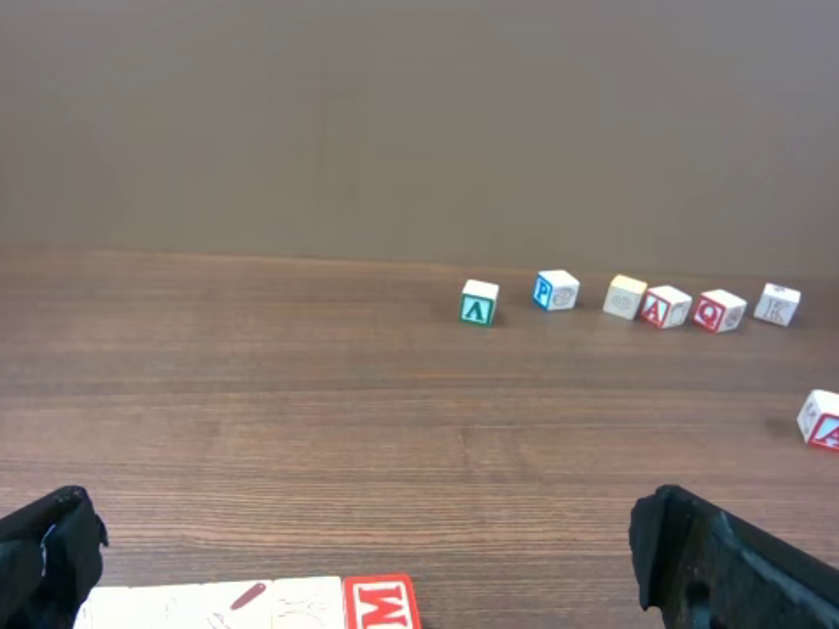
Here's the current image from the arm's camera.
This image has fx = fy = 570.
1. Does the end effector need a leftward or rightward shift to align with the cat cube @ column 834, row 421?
right
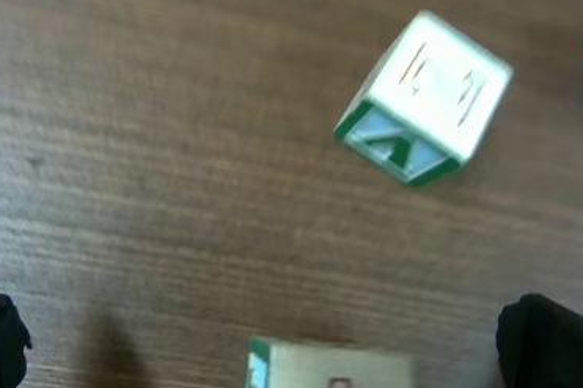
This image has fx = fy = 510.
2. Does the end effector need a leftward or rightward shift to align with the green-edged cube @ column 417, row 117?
right
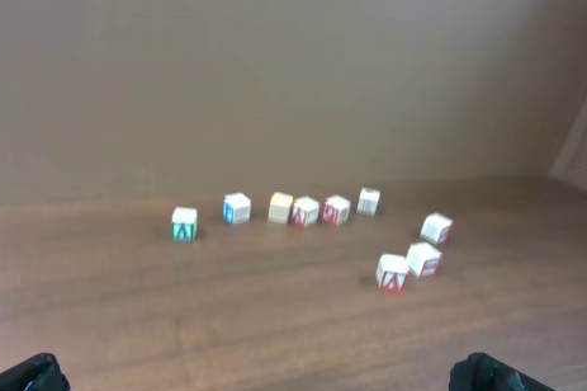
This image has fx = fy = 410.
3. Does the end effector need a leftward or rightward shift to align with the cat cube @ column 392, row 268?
right
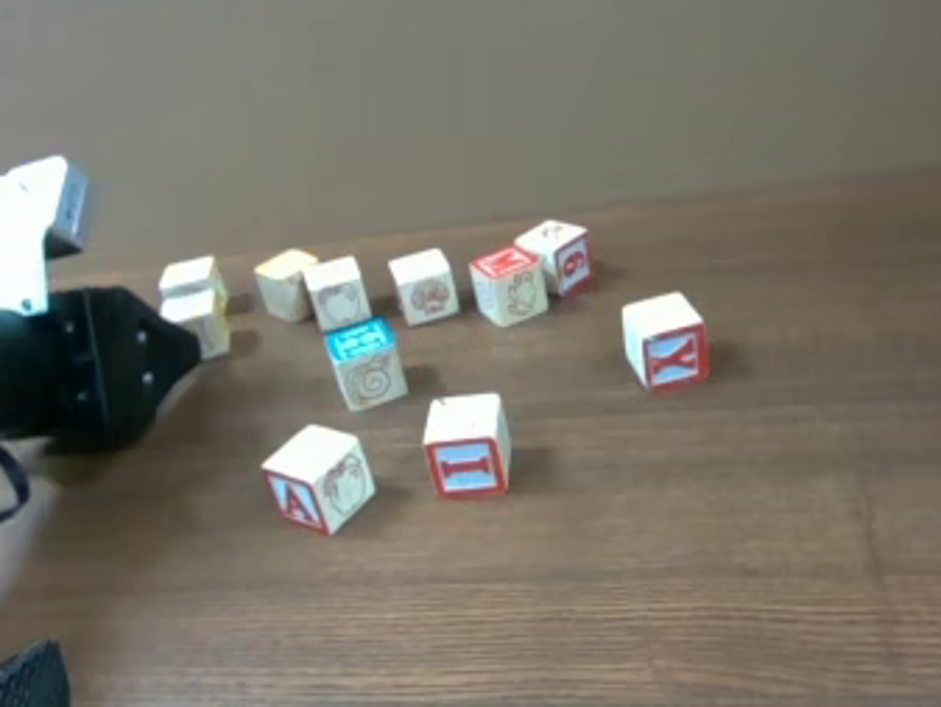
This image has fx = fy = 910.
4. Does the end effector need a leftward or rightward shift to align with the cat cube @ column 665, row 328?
right
